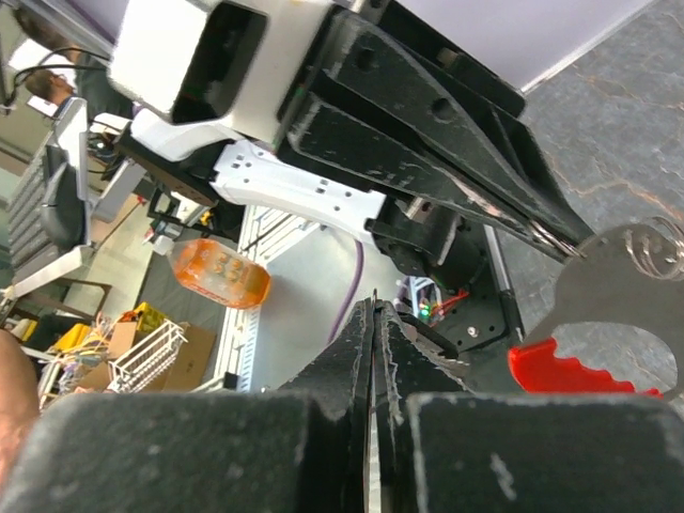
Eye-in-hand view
farther item, point <544, 370> vs point <76, 245>:
point <76, 245>
point <662, 95> camera depth:
448 millimetres
point <621, 91> z distance from camera:
488 millimetres
camera-nearest of point <309, 82> and point <423, 313>:
point <309, 82>
